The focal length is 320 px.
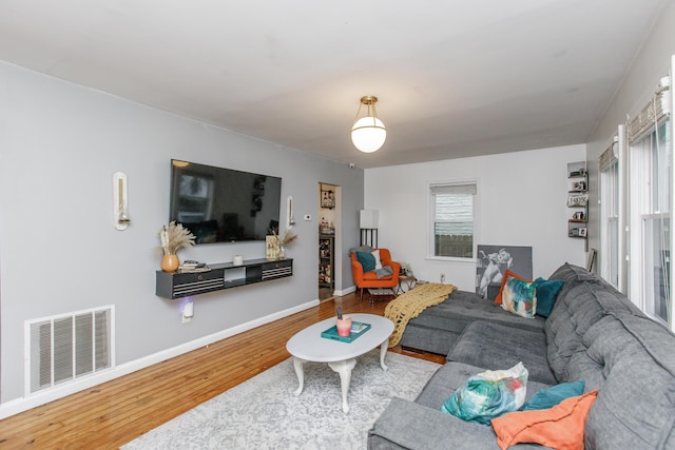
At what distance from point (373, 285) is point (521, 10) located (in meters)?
4.30

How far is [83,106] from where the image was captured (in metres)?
2.63

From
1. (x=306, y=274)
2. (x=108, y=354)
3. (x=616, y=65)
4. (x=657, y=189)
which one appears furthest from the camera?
(x=306, y=274)

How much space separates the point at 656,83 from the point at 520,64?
2.57 feet

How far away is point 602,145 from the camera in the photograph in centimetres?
328

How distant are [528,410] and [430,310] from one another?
207 cm

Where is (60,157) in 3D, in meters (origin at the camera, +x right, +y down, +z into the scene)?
(-2.17, -0.53, 2.51)

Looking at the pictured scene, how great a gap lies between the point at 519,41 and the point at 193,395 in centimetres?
337

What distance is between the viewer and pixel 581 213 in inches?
177

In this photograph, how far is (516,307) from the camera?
3.13 meters

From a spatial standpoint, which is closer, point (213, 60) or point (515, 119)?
point (213, 60)

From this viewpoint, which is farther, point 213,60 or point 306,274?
point 306,274

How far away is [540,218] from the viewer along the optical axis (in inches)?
192

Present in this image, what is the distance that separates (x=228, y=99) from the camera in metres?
2.89

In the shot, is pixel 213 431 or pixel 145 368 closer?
pixel 213 431

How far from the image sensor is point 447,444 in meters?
1.11

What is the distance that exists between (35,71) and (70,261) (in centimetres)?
145

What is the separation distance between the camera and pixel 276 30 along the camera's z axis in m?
1.86

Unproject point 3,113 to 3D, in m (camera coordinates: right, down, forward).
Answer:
(-2.33, -0.78, 2.24)

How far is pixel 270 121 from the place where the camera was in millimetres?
3488

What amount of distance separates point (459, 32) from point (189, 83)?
202cm

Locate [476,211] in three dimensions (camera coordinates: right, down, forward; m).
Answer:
(2.34, -0.23, 5.41)

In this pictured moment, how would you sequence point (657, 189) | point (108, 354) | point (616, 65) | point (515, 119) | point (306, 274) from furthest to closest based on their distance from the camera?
point (306, 274) > point (515, 119) > point (108, 354) > point (616, 65) > point (657, 189)
